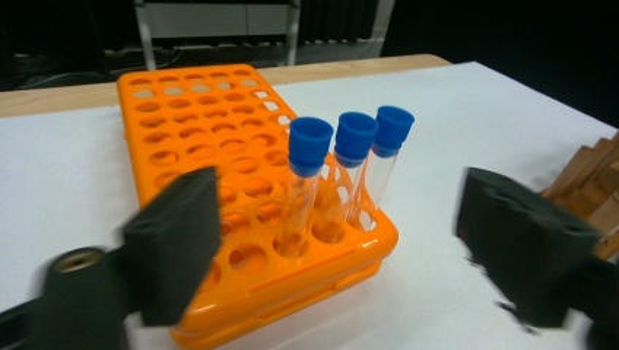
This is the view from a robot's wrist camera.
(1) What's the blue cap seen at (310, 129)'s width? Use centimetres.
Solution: 1.4 cm.
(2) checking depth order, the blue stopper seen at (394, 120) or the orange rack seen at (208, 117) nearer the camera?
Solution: The blue stopper.
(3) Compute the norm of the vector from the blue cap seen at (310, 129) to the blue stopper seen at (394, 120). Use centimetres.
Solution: 3.9 cm.
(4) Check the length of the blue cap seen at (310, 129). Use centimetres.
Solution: 2.3 cm.
